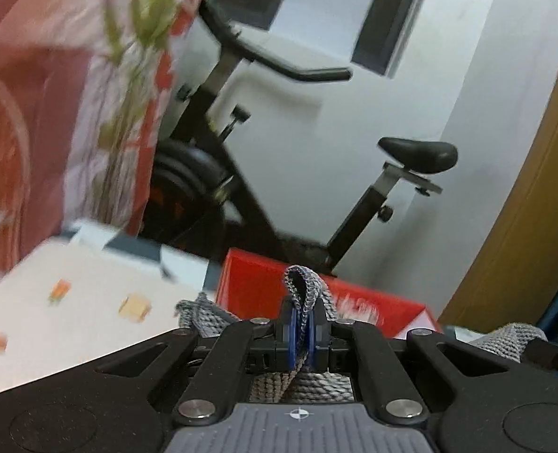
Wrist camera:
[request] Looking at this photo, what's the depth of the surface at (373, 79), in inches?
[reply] 44.7 inches
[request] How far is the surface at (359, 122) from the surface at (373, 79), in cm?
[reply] 16.7 centimeters
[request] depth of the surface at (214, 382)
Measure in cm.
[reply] 6.8 centimeters
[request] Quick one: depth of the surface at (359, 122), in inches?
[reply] 47.0 inches
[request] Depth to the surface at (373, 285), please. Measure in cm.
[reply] 141.2 centimeters
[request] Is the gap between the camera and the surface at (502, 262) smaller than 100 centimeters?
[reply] Yes
